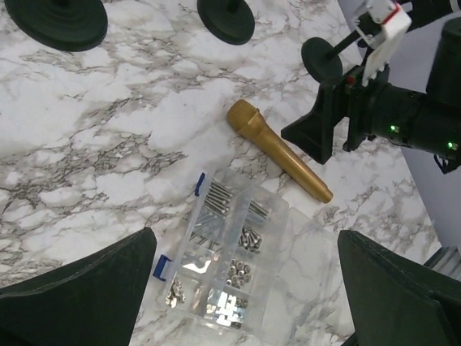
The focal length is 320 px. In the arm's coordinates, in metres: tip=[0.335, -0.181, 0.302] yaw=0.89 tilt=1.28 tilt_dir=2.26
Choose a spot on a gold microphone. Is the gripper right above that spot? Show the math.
Gold microphone: at (246, 119)
Where the gripper would land: (122, 283)
Error right in the picture ≈ 0.134 m
Error up in the picture ≈ 0.243 m
Picture right, in the arm's axes = (cos(yaw), sin(yaw)) = (cos(0.89), sin(0.89)) = (0.629, 0.777)
Picture up, in the arm's axes = (-sin(yaw), cos(yaw)) = (-0.777, 0.629)
Move = error right × picture right + error up × picture up = 0.134 × (0.629, 0.777) + 0.243 × (-0.777, 0.629) = (-0.105, 0.257) m
Goal = tip + move = (0.335, -0.181) + (-0.105, 0.257) = (0.230, 0.076) m
Length of the move = √((-0.105)² + 0.257²) = 0.278 m
Lined up (within 0.02 m)? 0.278 ≥ 0.02, so no
